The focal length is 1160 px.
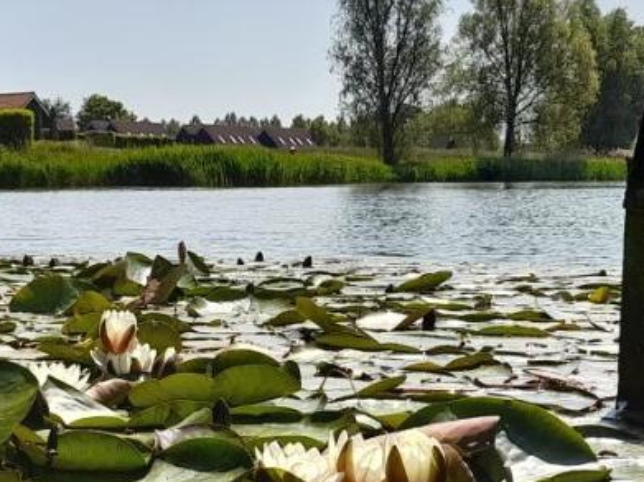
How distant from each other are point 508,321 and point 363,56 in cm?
3789

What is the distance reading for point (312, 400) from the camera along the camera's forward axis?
2.29 metres

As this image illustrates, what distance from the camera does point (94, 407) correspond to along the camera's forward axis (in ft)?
6.94

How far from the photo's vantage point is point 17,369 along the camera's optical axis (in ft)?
5.98

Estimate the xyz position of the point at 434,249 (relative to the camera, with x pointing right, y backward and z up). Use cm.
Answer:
(79, -860, -8)

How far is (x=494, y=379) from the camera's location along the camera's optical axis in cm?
286

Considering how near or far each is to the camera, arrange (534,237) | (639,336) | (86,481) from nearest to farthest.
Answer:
(86,481)
(639,336)
(534,237)

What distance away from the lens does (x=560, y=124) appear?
43.6 m

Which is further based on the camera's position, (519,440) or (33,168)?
(33,168)

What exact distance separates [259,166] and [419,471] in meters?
25.7

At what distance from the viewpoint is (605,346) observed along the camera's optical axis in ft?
11.8

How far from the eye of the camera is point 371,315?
13.3 feet

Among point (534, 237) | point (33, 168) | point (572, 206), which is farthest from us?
point (33, 168)

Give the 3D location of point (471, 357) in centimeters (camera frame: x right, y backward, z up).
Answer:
(37, -294, -30)

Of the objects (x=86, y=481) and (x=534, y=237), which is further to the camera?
(x=534, y=237)

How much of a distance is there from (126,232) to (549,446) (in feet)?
28.9

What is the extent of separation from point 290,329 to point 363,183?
90.2 feet

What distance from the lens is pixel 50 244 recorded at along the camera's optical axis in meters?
8.71

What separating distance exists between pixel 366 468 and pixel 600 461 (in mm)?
603

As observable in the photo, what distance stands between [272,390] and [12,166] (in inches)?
837

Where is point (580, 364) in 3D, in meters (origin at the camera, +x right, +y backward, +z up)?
(0.69, -3.19, -0.34)

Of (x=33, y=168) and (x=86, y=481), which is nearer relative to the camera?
(x=86, y=481)

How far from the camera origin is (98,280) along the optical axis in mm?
4453
